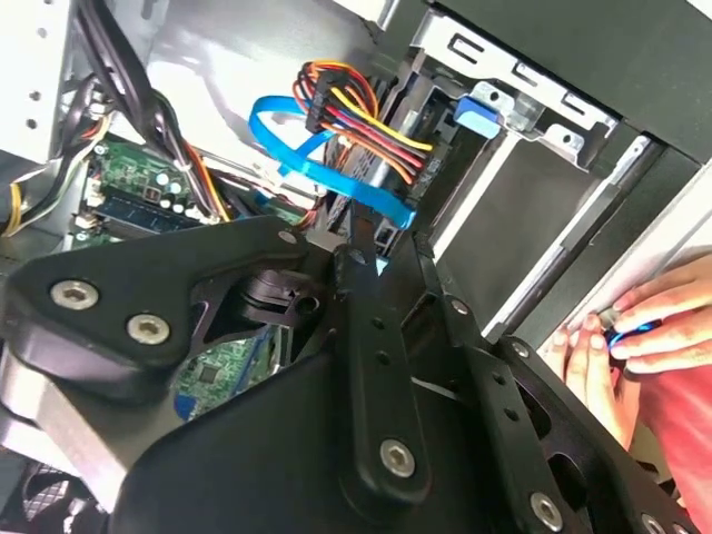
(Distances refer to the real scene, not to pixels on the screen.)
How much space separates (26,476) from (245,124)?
0.986ft

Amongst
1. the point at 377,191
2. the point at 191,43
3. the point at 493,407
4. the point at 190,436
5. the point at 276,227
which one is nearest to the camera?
the point at 190,436

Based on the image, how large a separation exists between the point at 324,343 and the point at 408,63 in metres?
0.156

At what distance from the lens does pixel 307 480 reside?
2.51 inches

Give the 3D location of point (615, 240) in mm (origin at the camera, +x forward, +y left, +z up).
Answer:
(180, -108, 9)

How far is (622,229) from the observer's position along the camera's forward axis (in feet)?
0.581

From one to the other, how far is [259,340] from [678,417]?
0.541 m

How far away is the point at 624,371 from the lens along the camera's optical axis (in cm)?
42.1

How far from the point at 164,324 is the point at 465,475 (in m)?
0.057

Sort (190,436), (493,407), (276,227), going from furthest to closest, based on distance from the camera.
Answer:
1. (276,227)
2. (493,407)
3. (190,436)

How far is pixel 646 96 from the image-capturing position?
15.0 cm

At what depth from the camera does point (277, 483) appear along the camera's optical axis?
61 millimetres

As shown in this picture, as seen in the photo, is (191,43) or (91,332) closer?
(91,332)

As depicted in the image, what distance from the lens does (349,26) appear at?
28.6 centimetres

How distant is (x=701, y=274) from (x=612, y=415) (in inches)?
6.26

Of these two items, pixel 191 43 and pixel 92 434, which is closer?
pixel 92 434

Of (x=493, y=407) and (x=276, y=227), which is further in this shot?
(x=276, y=227)

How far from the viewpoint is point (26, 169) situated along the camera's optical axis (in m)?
0.206

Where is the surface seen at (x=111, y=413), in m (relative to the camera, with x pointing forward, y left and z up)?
(0.066, 0.037, -0.023)

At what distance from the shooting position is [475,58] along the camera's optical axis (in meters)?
0.144

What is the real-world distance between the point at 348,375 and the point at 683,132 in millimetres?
159

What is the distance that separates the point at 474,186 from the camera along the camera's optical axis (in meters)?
0.184

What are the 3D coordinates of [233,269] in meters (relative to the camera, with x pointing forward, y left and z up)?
(0.094, 0.026, -0.001)
